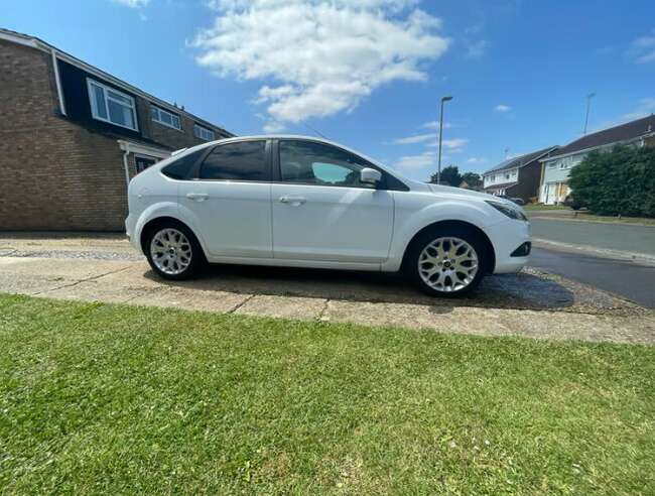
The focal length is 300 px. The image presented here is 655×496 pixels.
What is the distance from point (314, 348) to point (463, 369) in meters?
1.04

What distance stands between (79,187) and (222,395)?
444 inches

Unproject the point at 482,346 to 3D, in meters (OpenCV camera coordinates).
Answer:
(1.20, 0.76, 2.35)

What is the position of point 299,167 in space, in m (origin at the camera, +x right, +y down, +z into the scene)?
(-0.33, -0.95, 3.60)

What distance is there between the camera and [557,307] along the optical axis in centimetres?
329

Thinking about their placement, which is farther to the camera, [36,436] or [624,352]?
[624,352]

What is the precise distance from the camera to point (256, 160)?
3.64 m

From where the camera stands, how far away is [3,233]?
975 cm

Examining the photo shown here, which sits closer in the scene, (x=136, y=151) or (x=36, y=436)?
(x=36, y=436)

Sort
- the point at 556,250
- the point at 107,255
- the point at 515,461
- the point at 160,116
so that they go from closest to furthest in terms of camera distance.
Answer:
the point at 515,461 → the point at 107,255 → the point at 556,250 → the point at 160,116

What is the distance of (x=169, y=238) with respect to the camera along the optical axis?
386 cm

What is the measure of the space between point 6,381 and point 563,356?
3.72 meters

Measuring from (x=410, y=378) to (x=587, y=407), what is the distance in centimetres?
97

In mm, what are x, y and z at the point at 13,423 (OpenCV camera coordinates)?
(-1581, 885, 1523)

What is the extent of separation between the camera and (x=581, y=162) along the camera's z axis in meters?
23.2

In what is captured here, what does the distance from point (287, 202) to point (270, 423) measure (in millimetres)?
2420

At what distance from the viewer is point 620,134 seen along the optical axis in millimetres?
32250

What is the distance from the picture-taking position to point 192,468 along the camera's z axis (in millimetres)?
1303

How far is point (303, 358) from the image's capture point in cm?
215

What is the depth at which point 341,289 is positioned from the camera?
12.3 ft

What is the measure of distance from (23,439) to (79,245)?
7432 mm

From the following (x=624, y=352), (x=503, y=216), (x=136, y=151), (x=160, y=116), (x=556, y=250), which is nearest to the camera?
(x=624, y=352)
